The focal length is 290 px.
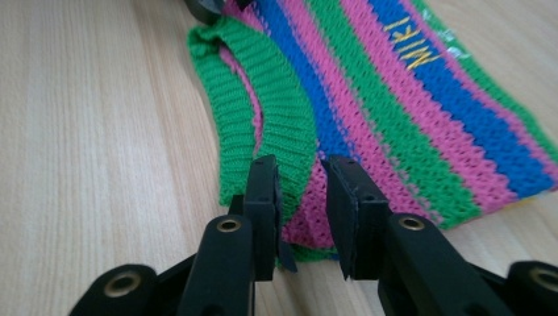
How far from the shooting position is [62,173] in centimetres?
13.0

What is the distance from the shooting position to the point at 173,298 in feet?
0.195

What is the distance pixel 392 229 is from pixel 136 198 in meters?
0.107

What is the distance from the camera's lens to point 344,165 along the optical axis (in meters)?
0.086

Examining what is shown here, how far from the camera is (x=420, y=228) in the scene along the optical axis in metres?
0.063

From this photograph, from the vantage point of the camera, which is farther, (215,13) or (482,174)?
(215,13)

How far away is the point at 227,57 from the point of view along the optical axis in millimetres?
158

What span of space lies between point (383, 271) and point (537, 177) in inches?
3.02

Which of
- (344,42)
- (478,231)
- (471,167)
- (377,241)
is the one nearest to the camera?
(377,241)

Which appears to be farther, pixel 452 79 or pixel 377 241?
pixel 452 79

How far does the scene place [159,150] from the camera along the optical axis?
0.136 m

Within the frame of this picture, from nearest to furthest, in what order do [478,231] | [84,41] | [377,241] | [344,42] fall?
1. [377,241]
2. [478,231]
3. [344,42]
4. [84,41]

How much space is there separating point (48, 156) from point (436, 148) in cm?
16.8

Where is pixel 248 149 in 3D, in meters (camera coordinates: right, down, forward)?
(-0.012, -0.003, 0.118)

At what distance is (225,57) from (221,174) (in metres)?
0.072

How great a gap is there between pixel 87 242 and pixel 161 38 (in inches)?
4.78

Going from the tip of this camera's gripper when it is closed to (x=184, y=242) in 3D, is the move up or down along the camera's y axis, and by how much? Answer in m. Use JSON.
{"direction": "down", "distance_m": 0.028}

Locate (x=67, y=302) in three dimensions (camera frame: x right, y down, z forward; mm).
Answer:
(-78, 54, 106)

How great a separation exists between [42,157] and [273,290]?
123 mm

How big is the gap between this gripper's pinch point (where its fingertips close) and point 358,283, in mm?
49

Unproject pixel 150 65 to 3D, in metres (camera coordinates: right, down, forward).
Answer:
(-0.073, -0.053, 0.162)

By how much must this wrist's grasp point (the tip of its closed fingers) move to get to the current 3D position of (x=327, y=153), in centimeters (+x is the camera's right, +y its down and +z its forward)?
(1.0, -0.8, 0.1)

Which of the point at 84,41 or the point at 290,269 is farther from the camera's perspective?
the point at 84,41

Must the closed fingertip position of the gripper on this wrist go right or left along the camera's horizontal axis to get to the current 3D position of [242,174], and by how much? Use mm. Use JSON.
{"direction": "left", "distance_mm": 23}

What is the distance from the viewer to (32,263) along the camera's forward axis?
11.2cm

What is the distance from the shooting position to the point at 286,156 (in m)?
0.110

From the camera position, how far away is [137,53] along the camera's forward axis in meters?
0.167
